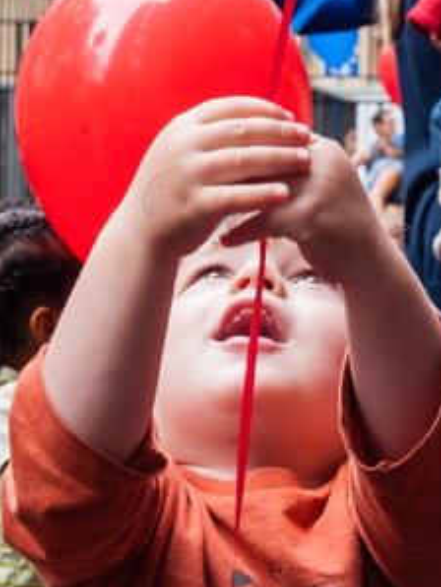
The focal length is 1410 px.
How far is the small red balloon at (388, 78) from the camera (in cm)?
563.7
